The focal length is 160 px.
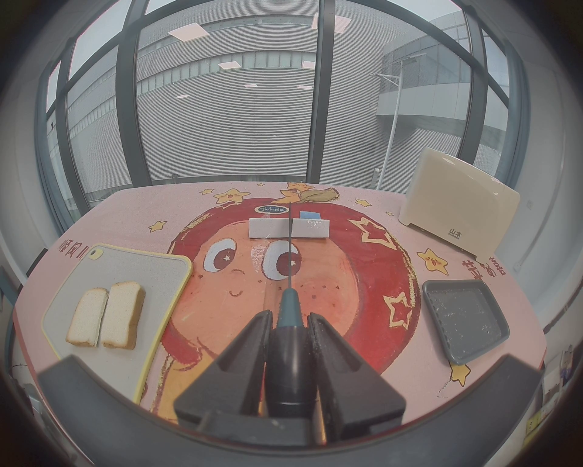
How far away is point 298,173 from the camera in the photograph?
1139mm

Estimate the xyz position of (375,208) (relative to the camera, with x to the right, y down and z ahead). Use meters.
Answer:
(0.191, -0.057, 0.331)

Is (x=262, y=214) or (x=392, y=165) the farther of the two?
(x=392, y=165)

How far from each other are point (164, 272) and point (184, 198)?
234mm

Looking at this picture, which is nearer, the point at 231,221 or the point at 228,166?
the point at 231,221

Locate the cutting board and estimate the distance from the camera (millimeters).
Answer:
[151,273], 154 millimeters

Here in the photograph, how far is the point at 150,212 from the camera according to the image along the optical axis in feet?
0.903

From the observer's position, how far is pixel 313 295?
156 mm

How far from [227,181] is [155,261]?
30.6cm

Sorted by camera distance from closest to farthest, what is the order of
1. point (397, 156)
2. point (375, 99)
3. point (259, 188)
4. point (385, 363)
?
point (385, 363), point (259, 188), point (375, 99), point (397, 156)

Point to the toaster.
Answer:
(458, 204)

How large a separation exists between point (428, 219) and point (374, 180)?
1019 mm

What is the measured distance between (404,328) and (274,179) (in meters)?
1.177

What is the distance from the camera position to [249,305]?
0.470ft

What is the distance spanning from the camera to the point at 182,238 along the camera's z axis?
0.214m

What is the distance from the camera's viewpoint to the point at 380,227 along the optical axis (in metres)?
0.267

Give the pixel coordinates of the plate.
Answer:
[465, 316]

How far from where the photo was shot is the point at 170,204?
0.995 ft

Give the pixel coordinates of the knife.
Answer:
(289, 303)

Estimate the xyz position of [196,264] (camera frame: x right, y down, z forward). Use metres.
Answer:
(-0.118, 0.039, 0.177)

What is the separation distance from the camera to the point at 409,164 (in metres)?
1.016

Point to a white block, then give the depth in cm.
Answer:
[266, 227], 21.9 cm
